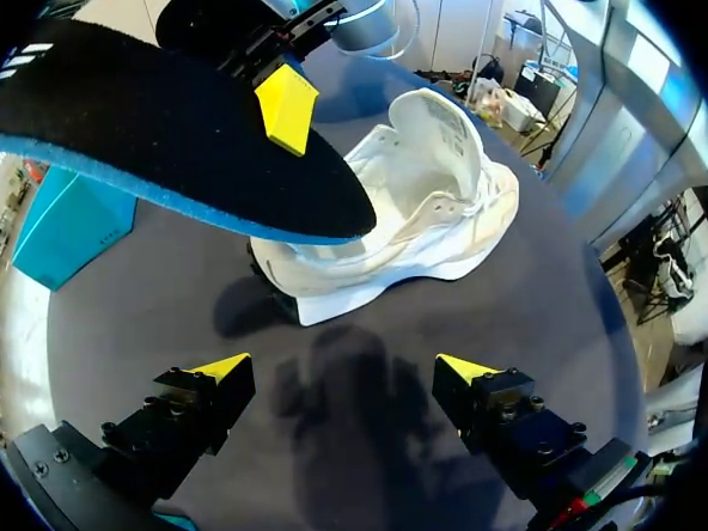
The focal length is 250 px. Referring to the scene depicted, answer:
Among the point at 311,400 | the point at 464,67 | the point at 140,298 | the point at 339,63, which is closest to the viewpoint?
the point at 311,400

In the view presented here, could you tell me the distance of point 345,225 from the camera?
100mm

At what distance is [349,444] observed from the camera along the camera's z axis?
17.9 centimetres

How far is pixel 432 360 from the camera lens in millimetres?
211

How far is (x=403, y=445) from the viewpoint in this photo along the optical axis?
17.7 cm

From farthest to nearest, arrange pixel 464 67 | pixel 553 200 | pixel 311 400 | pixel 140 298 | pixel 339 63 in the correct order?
pixel 464 67
pixel 339 63
pixel 553 200
pixel 140 298
pixel 311 400

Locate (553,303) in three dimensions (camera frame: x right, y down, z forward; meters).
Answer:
(0.237, 0.045, 0.230)

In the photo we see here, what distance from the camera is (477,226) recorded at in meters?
0.21

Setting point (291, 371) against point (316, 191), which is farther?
point (291, 371)

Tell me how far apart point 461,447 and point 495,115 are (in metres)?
2.25

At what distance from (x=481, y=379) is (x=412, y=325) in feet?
0.50

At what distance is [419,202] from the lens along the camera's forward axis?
233 millimetres

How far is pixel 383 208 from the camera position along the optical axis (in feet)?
0.79

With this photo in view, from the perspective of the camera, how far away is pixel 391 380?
20.5cm

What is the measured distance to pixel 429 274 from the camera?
23.7 centimetres

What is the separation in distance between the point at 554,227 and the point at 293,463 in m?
0.42

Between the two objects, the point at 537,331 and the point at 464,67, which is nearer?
the point at 537,331

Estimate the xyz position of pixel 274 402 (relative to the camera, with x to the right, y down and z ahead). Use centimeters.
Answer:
(-7.0, 12.3, 19.5)

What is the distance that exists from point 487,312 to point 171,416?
26.0 centimetres

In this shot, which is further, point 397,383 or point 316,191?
point 397,383

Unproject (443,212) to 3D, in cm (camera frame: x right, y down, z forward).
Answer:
(5.9, -3.5, 15.7)

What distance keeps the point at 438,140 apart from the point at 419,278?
13.2cm

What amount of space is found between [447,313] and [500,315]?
0.202 ft
